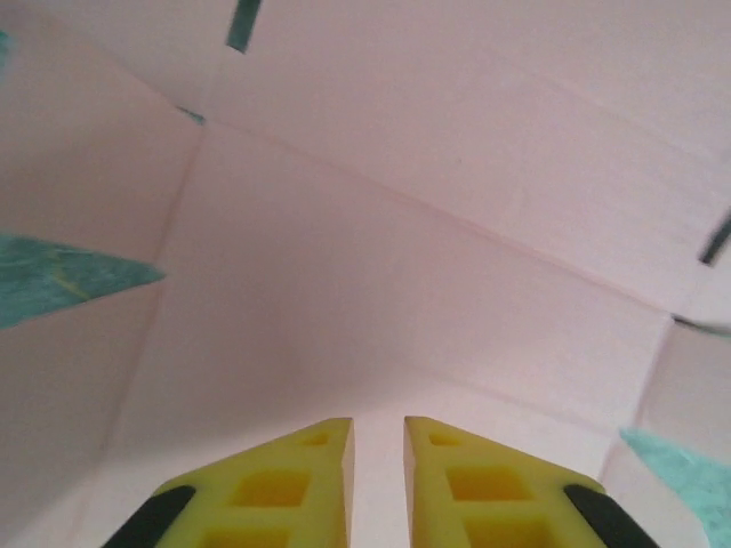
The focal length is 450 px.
how far between the spot at pixel (621, 118) and the spot at pixel (114, 526)
Report lengths in cm. -> 18.6 centimeters
For my depth test, please say which of the spot at pixel (455, 172) and the spot at pixel (99, 51) is the farther object. -> the spot at pixel (455, 172)
How far back from the lens is the spot at pixel (382, 163) (cm)? -> 12.3 centimeters
What's the additional depth of the spot at pixel (621, 118) compared with the spot at pixel (229, 40) (cm)? -> 3.0 centimeters
Can you tell how far the spot at pixel (50, 458) is from the camera (cm)? -> 10.8 centimeters
So how far away from us is the spot at pixel (114, 526) in this picture (cm)? -> 11.3 centimeters
